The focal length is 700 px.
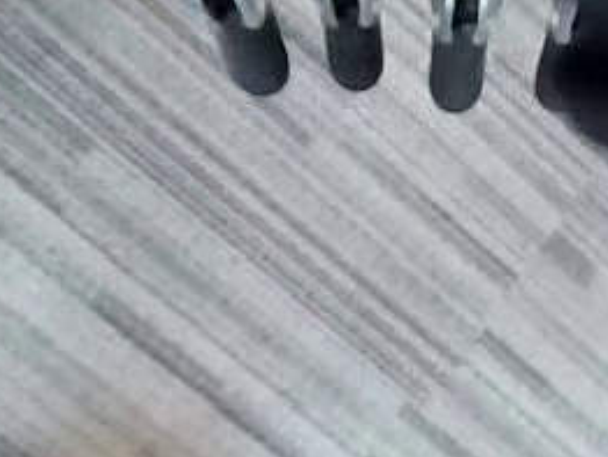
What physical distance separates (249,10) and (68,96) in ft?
1.48

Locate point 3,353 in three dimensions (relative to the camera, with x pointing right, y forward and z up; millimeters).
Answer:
(-199, 529, -87)

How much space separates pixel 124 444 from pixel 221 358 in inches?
3.40

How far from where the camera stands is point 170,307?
55.5 cm

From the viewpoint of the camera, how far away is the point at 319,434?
54.8 cm

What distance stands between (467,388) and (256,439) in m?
0.18

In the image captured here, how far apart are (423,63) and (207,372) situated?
1.096 feet

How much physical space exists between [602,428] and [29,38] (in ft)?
1.87

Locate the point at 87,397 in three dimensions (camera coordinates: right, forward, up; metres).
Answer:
(-0.147, 0.530, -0.120)

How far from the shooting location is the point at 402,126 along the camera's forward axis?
2.058 feet

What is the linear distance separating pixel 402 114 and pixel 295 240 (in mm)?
154

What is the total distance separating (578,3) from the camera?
57mm

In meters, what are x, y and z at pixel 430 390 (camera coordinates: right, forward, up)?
(0.105, 0.571, -0.137)

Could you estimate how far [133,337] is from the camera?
0.55m

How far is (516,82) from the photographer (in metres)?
0.66

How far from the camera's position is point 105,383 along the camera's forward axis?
0.53m

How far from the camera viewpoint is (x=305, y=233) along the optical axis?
0.59 metres

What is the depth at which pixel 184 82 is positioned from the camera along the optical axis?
1.972 ft
